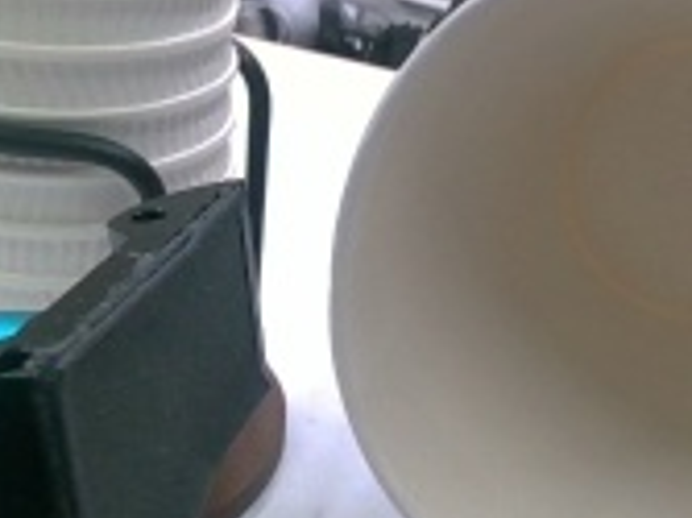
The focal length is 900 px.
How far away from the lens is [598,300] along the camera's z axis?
0.127 m

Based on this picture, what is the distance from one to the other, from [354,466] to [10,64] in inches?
6.56

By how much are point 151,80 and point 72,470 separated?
15.5 centimetres

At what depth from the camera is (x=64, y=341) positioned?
0.074 meters

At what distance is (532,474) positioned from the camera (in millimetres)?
109

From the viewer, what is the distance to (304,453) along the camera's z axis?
0.312 meters

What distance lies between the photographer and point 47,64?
207 mm

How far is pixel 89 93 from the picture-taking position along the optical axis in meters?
0.211

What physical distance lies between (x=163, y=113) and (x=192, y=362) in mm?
141

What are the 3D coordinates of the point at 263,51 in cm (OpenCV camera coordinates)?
(-5.3, -14.1, 63.4)

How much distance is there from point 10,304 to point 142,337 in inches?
6.73

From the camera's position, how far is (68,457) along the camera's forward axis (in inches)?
2.87

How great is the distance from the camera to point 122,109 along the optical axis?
215 millimetres

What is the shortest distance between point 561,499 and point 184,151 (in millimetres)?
150

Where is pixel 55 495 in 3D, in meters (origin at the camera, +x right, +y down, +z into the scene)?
(-0.021, 0.017, 0.073)

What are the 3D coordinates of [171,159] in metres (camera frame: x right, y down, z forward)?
(-0.040, -0.024, 0.229)

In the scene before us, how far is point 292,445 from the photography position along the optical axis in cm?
31.6
